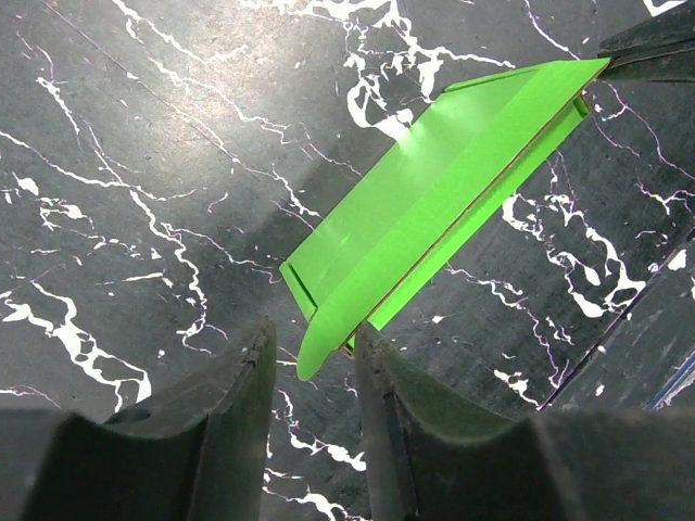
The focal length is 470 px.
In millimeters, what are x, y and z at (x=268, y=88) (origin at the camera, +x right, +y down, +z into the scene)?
(-38, -82, 223)

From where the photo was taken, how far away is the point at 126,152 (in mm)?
214

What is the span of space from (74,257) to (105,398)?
75 mm

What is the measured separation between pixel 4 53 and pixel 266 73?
4.48 inches

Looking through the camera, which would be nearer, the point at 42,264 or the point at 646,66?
the point at 646,66

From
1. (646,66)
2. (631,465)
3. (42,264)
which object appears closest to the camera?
(631,465)

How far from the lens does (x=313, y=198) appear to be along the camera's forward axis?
239 millimetres

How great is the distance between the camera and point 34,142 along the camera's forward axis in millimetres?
204

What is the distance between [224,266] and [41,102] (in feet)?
0.362

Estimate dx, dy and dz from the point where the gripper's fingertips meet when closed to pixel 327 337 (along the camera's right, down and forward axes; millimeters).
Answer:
(4, 6, 8)

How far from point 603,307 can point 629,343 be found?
3.6 centimetres

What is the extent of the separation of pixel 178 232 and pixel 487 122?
14.9cm

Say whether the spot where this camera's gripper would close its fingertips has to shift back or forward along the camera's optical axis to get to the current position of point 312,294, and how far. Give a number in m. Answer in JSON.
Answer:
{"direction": "forward", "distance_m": 0.031}

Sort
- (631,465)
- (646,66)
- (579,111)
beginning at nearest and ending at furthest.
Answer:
(631,465), (646,66), (579,111)

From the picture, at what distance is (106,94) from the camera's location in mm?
207

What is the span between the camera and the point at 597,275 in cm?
28.9

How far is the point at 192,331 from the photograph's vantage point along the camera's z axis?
0.783ft

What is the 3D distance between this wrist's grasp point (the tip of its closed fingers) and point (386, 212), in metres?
0.053

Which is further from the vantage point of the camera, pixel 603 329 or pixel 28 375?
pixel 603 329

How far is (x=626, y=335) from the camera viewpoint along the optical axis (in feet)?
1.004

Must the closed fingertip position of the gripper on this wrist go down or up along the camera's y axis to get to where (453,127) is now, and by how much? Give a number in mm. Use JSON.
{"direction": "up", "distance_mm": 73}

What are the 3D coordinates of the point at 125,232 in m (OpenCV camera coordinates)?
(-0.108, -0.013, 0.221)

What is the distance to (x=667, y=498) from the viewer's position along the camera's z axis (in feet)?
0.099

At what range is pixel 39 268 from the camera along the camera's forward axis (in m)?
0.215

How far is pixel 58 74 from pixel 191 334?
0.136m

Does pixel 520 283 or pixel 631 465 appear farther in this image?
pixel 520 283

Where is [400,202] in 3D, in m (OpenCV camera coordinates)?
(0.019, -0.021, 0.172)
